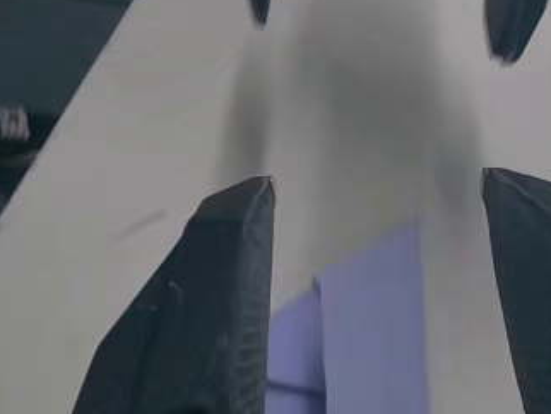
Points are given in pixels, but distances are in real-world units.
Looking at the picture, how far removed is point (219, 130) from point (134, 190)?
0.041 m

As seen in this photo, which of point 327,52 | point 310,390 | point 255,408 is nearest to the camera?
point 255,408

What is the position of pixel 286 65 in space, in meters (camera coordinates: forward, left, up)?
(0.282, -0.005, 0.060)

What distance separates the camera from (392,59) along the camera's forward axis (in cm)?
29.9

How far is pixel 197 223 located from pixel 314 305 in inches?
5.59

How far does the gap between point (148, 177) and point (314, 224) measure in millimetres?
60

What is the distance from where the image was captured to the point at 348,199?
0.248m

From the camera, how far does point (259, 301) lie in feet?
0.270

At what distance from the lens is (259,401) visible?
79mm

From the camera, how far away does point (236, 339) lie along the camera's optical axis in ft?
0.225

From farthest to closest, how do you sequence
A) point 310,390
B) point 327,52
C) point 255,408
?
point 327,52 → point 310,390 → point 255,408

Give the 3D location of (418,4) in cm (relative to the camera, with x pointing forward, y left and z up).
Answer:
(32.8, -7.2, 10.3)

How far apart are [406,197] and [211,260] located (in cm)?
18.9

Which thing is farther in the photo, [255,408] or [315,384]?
[315,384]

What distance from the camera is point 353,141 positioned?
0.870 ft

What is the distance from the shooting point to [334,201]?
0.246m

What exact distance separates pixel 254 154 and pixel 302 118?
0.096 ft

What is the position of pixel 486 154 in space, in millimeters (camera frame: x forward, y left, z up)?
(277, -89, 22)

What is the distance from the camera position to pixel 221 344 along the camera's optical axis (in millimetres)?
66

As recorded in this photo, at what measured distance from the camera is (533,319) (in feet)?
0.261

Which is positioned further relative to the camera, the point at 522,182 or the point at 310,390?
the point at 310,390

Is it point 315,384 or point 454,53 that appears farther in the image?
point 454,53

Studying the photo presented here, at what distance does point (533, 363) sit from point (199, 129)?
18.7cm
